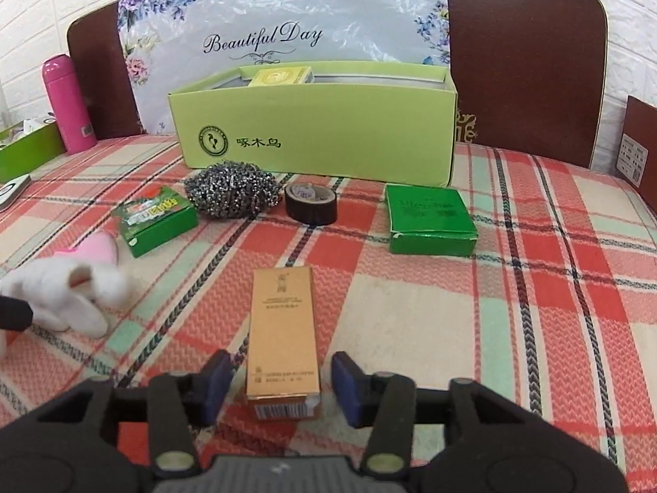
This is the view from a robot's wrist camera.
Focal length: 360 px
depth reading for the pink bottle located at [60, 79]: 47.6 cm
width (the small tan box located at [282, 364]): 2.6 cm
